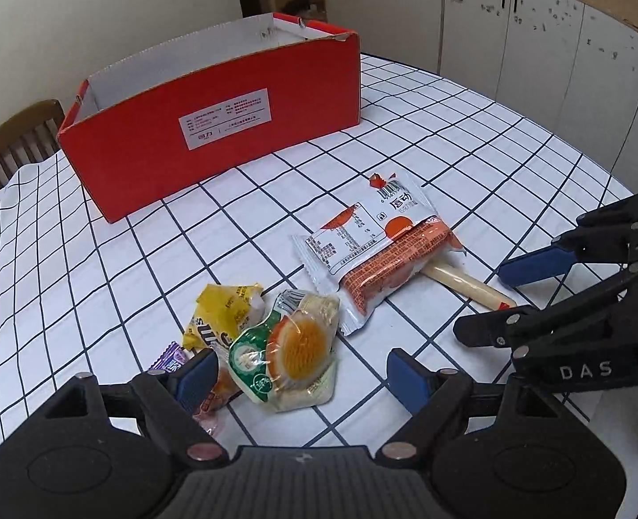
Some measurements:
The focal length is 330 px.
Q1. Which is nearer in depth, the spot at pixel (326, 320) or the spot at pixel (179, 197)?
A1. the spot at pixel (326, 320)

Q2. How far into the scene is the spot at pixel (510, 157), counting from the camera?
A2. 292 mm

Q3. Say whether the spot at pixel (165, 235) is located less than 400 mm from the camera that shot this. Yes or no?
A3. yes

